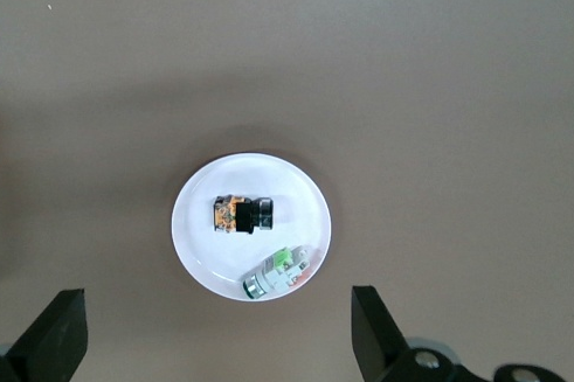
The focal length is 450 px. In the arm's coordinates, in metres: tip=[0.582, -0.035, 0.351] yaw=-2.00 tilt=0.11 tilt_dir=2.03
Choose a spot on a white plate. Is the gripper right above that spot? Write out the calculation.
White plate: pixel (218, 258)
Where the gripper would land: (257, 120)
Offset right in the picture: about -0.049 m
Offset up in the picture: about -0.170 m
Picture right, in the arm's axes = (cos(yaw), sin(yaw)) = (cos(-2.00), sin(-2.00)) = (-0.416, -0.909)
Picture up, in the arm's axes = (-sin(yaw), cos(yaw)) = (0.909, -0.416)
Move = offset right * picture right + offset up * picture up = -0.049 * (-0.416, -0.909) + (-0.170) * (0.909, -0.416) = (-0.134, 0.115) m
Target = tip + move = (0.582, -0.035) + (-0.134, 0.115) = (0.448, 0.080) m
Length of the move = sqrt((-0.134)^2 + 0.115^2) = 0.177 m
Lined up (within 0.02 m)? 0.177 >= 0.02, so no
